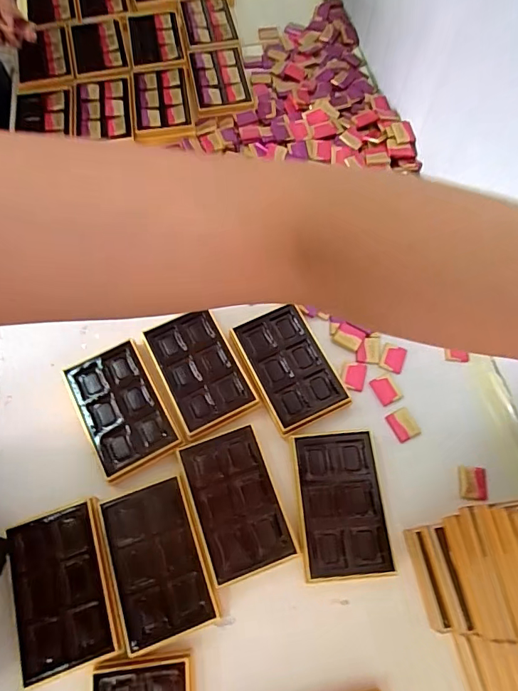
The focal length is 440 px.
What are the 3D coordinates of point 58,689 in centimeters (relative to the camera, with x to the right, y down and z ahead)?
(-21.8, 37.4, 48.3)

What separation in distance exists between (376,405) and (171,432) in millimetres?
278

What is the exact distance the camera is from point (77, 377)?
60.5cm

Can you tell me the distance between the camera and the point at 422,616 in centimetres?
50.2

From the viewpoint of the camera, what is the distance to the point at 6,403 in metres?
0.625

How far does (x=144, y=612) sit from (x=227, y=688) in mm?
122

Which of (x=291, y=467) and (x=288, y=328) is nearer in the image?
(x=291, y=467)

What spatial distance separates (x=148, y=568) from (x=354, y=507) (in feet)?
0.820

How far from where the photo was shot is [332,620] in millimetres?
510

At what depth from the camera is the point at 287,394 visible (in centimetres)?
59.3

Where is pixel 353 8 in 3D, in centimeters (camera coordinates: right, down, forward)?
(20.2, -72.3, 95.4)

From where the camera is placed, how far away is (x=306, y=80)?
0.874 meters

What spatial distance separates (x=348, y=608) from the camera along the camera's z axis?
51.2cm

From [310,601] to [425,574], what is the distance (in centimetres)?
13.6

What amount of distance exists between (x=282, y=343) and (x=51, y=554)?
0.382 metres

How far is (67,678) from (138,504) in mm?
188

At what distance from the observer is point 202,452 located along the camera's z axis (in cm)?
56.3

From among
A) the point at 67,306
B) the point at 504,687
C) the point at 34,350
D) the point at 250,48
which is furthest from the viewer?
the point at 250,48

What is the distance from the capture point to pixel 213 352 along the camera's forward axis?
24.13 inches

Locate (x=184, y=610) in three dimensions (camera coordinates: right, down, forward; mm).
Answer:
(-82, 291, 487)

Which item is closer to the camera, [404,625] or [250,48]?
[404,625]

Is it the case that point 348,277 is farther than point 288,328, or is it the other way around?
point 288,328

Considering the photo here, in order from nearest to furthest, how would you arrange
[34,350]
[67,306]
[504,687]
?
[67,306] → [504,687] → [34,350]
